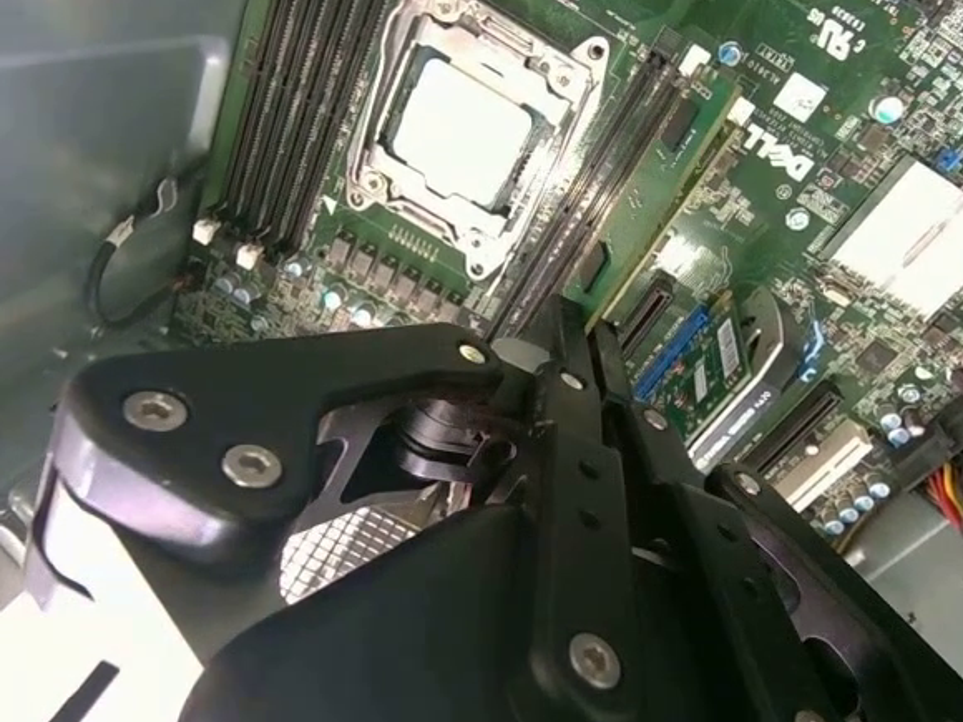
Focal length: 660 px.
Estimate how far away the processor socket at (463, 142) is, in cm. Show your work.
Physical size ≈ 8.3 cm
Edge pixels: (431, 232), (509, 18)
Apparent size = √((509 − 431)² + (232 − 18)²) = 228 px
Distance = focal length × physical size / apparent size = 660 × 8.3 / 228 = 24.0 cm
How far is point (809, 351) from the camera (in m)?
0.25
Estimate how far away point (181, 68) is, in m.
0.23
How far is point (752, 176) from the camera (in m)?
0.23
